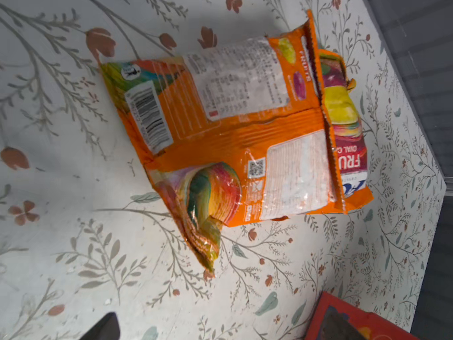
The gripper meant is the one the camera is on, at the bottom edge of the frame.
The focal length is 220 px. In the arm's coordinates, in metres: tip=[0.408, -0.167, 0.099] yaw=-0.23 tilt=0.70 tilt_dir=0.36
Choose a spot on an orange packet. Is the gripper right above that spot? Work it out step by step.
Orange packet: at (232, 135)
Spot straight below the gripper: (153, 263)
Offset right in the image ≈ 0.030 m
Offset up in the image ≈ 0.080 m
Image right, in the arm's axes = (cos(yaw), sin(yaw)) = (cos(-0.23), sin(-0.23)) = (0.974, -0.228)
Image up, in the arm's axes = (-sin(yaw), cos(yaw)) = (0.228, 0.974)
Move = offset right * image right + offset up * image up = 0.030 * (0.974, -0.228) + 0.080 * (0.228, 0.974) = (0.047, 0.071) m
Target = tip + move = (0.408, -0.167) + (0.047, 0.071) = (0.455, -0.096) m
Length of the move = sqrt(0.047^2 + 0.071^2) = 0.085 m
Lined up (within 0.02 m)? 0.085 >= 0.02, so no
